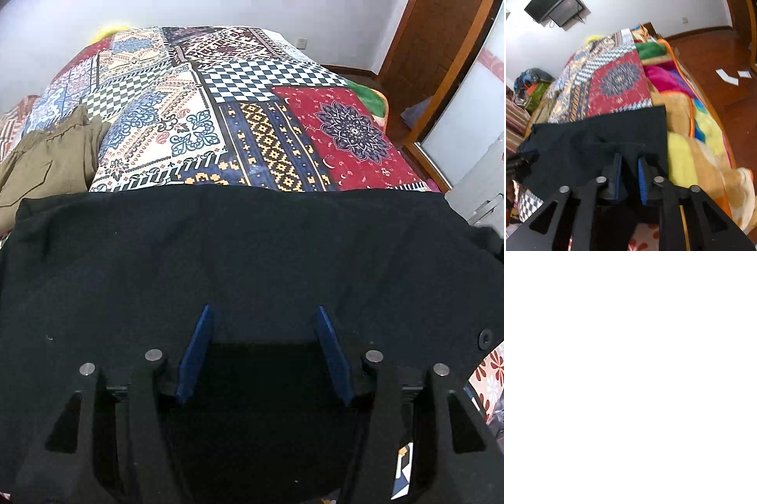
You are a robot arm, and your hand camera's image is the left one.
closer to camera: the spot at 105,99 or the spot at 132,317? spot at 132,317
the depth at the patchwork bed quilt at pixel 263,128? I need it in cm. 23.5
Of the spot at 430,90 and the spot at 308,142, which is a longer way from the camera? spot at 430,90
How far would I have to move to get from the patchwork bed quilt at pixel 263,128 to the spot at 220,222 in a straight line? I need it in cm. 14.7
Tell me how far into the scene the spot at 208,258 sits, measured from the camera. I need it in cm. 13.6
